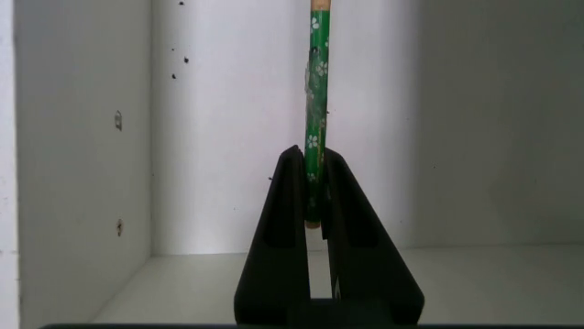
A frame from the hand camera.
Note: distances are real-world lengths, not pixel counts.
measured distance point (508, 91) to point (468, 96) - 4 cm
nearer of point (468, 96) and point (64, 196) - point (64, 196)
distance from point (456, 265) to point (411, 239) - 4 cm
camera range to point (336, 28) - 25 cm
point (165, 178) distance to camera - 24 cm
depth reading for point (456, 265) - 22 cm
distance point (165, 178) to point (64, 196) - 11 cm
